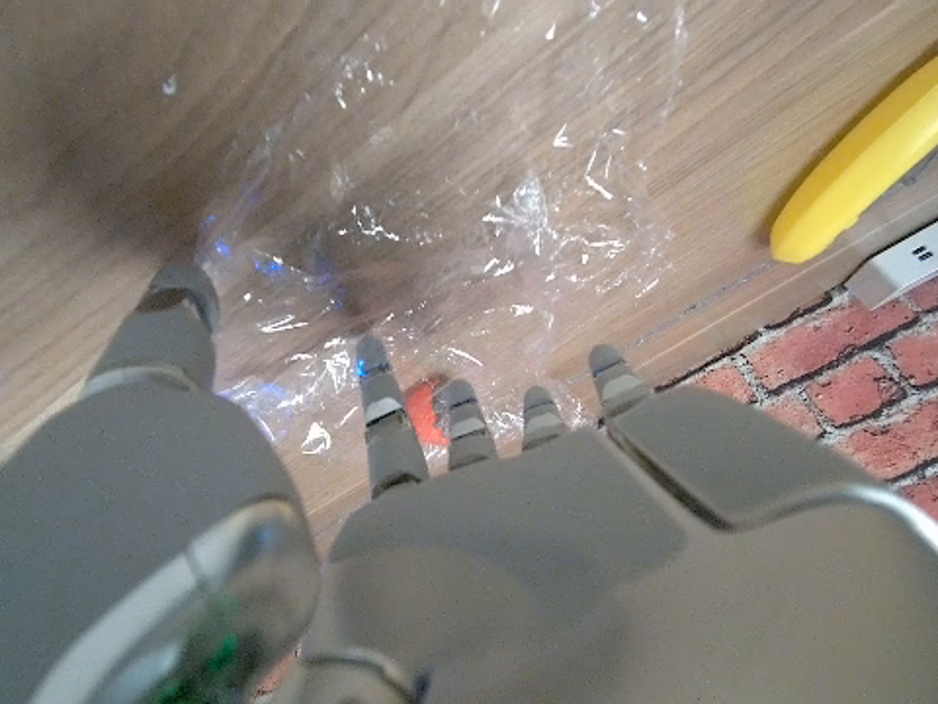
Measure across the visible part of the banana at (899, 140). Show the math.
Actual size ≈ 3.7 cm
Edge pixels: (871, 110), (919, 161)
Apparent size = sqrt((919 - 871)^2 + (161 - 110)^2) = 70 px
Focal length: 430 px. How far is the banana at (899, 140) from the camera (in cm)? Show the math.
Depth = focal length * actual size / apparent size = 430 * 3.7 / 70 = 22.7 cm
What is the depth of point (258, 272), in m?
0.145
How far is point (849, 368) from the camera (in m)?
0.568
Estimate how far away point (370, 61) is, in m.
0.111
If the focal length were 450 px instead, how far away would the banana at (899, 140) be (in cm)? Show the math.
Depth = focal length * actual size / apparent size = 450 * 3.7 / 70 = 23.8 cm
